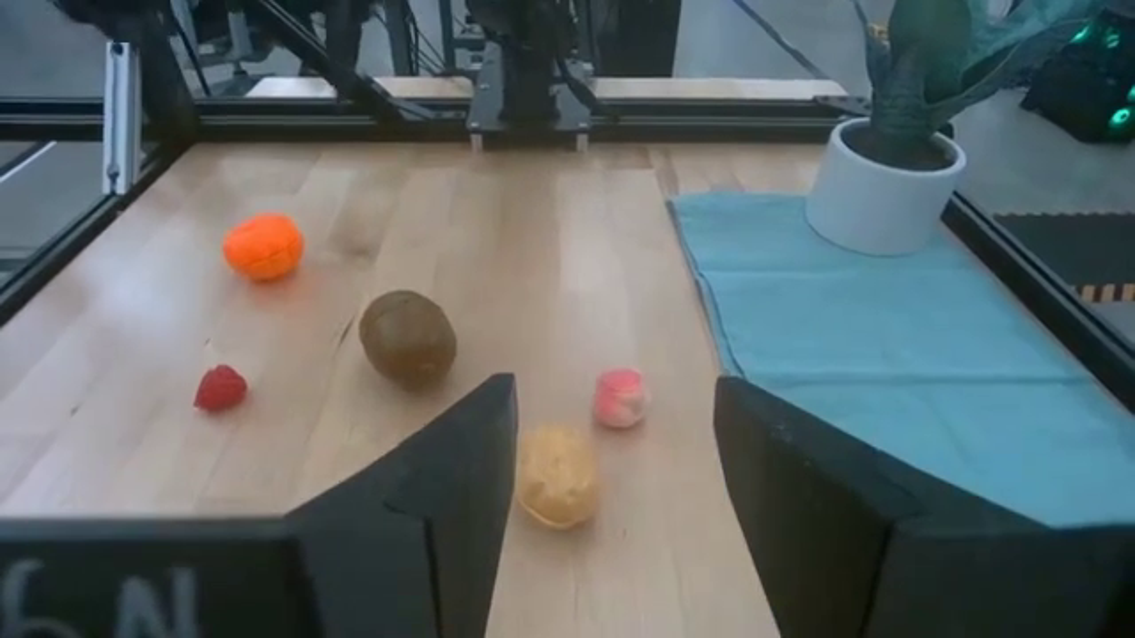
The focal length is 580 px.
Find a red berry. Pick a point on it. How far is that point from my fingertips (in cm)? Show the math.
Where the fingertips would meet: at (620, 413), depth ≈ 10.9 cm
Red berry: at (222, 389), depth ≈ 32.7 cm
Forward = object depth − fingertip depth = 32.7 − 10.9 = 21.8 cm
Right of the fingertips ≈ -20.5 cm
Down from the fingertips ≈ 2.3 cm
Distance = √(forward² + right² + down²) = √(21.8² + (-20.5)² + 2.3²) = 30.0 cm
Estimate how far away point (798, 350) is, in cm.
37.7
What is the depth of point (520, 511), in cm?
29.0
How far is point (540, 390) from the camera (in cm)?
35.0
